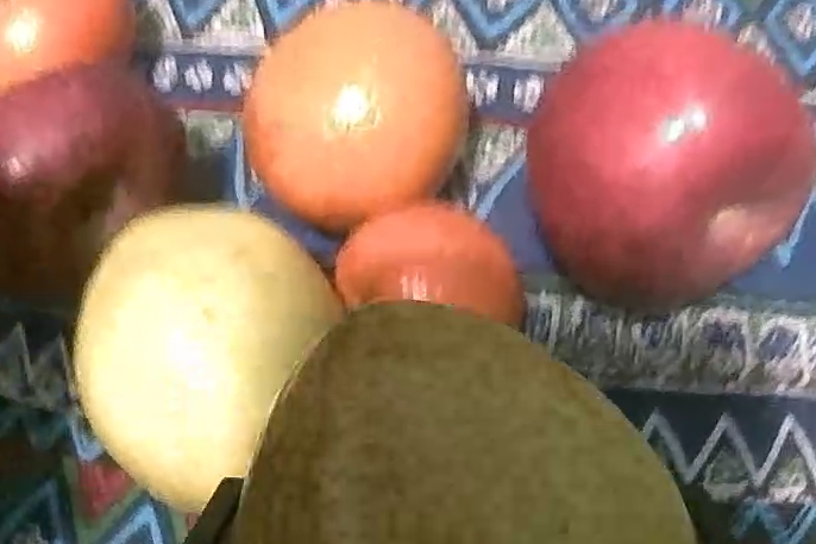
To put the dark red apple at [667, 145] where the orange at [357, 113] is, should it go right or left in the photo?
Answer: left
Is the orange at [357, 113] too wide to fit in a gripper that opens to 80 mm? Answer yes or no.
Answer: no
